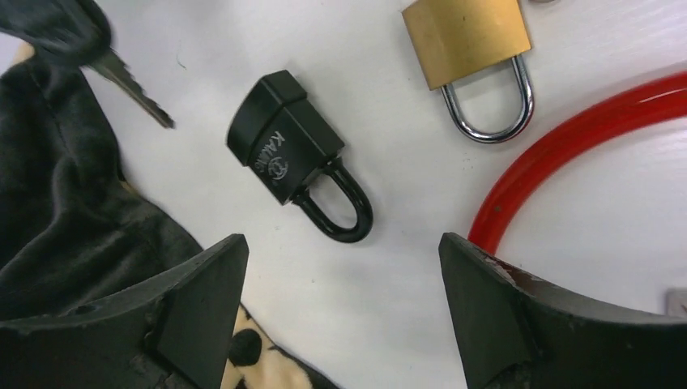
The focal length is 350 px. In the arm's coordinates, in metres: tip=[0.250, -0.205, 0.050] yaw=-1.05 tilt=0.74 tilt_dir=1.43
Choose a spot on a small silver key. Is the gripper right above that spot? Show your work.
Small silver key: pixel (110, 66)
Spot straight below the gripper: (388, 206)
Offset right in the image ≈ -0.082 m
Offset up in the image ≈ 0.069 m
Image right, in the arm's axes = (cos(yaw), sin(yaw)) = (cos(-1.05), sin(-1.05)) = (0.498, -0.867)
Image up, in the arm's axes = (-sin(yaw), cos(yaw)) = (0.867, 0.498)
Move = offset right · image right + offset up · image up = -0.082 · (0.498, -0.867) + 0.069 · (0.867, 0.498) = (0.019, 0.105) m
Goal = tip + move = (0.250, -0.205) + (0.019, 0.105) = (0.269, -0.100) m
Length of the move = √(0.019² + 0.105²) = 0.107 m
Lined up (within 0.02 m)? 0.107 ≥ 0.02, so no
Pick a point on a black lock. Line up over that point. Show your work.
Black lock: pixel (284, 142)
Spot straight below the gripper: (388, 206)
Offset right in the image ≈ -0.041 m
Offset up in the image ≈ 0.033 m
Image right, in the arm's axes = (cos(yaw), sin(yaw)) = (cos(-1.05), sin(-1.05)) = (0.498, -0.867)
Image up, in the arm's axes = (-sin(yaw), cos(yaw)) = (0.867, 0.498)
Move = offset right · image right + offset up · image up = -0.041 · (0.498, -0.867) + 0.033 · (0.867, 0.498) = (0.008, 0.052) m
Goal = tip + move = (0.250, -0.205) + (0.008, 0.052) = (0.258, -0.153) m
Length of the move = √(0.008² + 0.052²) = 0.053 m
Already lined up (within 0.02 m)? 0.053 ≥ 0.02, so no
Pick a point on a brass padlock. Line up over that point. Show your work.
Brass padlock: pixel (468, 32)
Spot straight below the gripper: (388, 206)
Offset right in the image ≈ 0.034 m
Offset up in the image ≈ 0.080 m
Image right, in the arm's axes = (cos(yaw), sin(yaw)) = (cos(-1.05), sin(-1.05)) = (0.498, -0.867)
Image up, in the arm's axes = (-sin(yaw), cos(yaw)) = (0.867, 0.498)
Move = offset right · image right + offset up · image up = 0.034 · (0.498, -0.867) + 0.080 · (0.867, 0.498) = (0.086, 0.010) m
Goal = tip + move = (0.250, -0.205) + (0.086, 0.010) = (0.336, -0.195) m
Length of the move = √(0.086² + 0.010²) = 0.087 m
Already lined up (within 0.02 m)? 0.087 ≥ 0.02, so no
